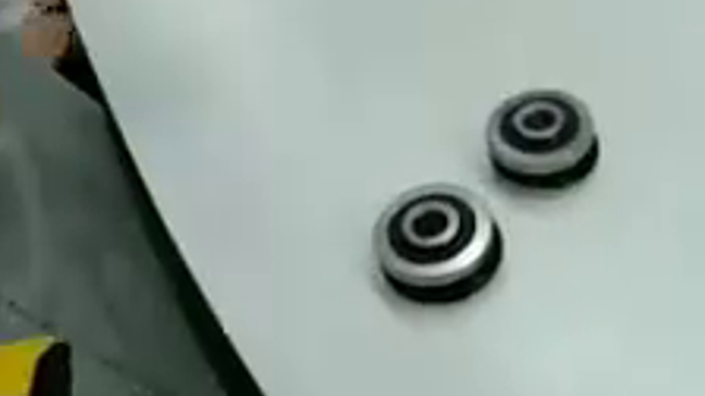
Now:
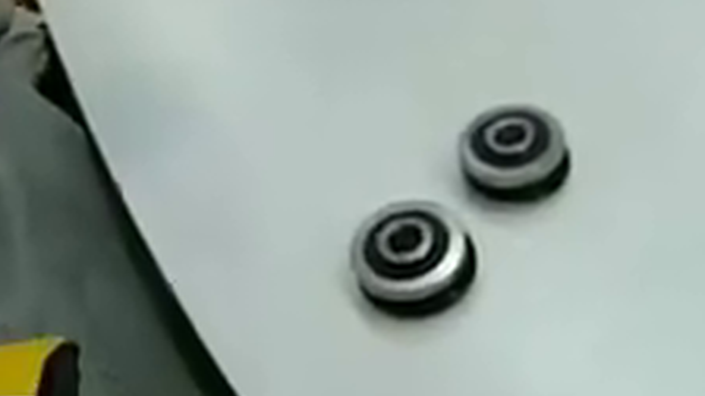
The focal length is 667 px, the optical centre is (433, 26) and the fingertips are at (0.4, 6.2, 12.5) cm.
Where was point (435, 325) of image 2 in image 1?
[459, 311]
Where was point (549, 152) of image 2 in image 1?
[578, 138]
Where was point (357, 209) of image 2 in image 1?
[382, 191]
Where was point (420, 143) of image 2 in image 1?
[447, 127]
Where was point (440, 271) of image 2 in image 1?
[464, 256]
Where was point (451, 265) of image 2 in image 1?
[476, 251]
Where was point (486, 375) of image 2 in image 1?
[509, 365]
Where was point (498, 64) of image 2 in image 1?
[525, 48]
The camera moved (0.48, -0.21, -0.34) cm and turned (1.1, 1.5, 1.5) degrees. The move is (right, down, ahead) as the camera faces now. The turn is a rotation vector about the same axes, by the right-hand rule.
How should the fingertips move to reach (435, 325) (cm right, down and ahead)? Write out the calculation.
In image 1: (459, 311)
Lens distortion: too large to triangulate
Depth ≈ 21.5 cm
Right of the camera ≈ 0.1 cm
Down from the camera ≈ 10.4 cm
From the fingertips = (right, down, depth) − fingertips = (0.1, 10.4, 21.5) − (0.4, 6.2, 12.5) = (-0.3, 4.2, 9.0) cm
Would closing now pinch that exact spot? no
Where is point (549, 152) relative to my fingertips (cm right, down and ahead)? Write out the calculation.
In image 1: (578, 138)
Lens distortion: too large to triangulate
Depth ≈ 25.0 cm
Right of the camera = (x − centre x) × depth / focal length = (549 − 433) × 25.0 / 667 = 4.3 cm
Down from the camera = (y − centre y) × depth / focal length = (152 − 26) × 25.0 / 667 = 4.7 cm
From the fingertips = (right, down, depth) − fingertips = (4.3, 4.7, 25.0) − (0.4, 6.2, 12.5) = (3.9, -1.5, 12.5) cm
Would closing now pinch that exact spot? no
